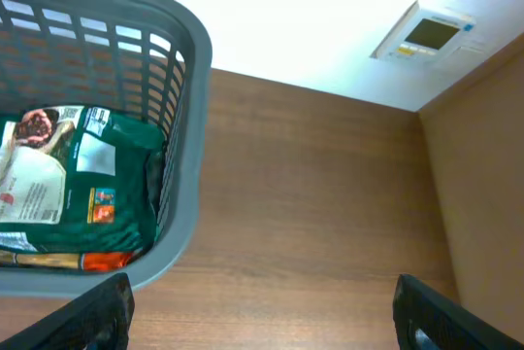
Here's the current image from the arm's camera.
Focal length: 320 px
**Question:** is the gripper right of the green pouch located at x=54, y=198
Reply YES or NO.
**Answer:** YES

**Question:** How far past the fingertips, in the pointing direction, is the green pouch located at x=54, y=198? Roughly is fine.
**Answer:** Approximately 25cm.

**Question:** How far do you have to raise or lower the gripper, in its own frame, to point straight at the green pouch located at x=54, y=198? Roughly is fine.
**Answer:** 11cm down.

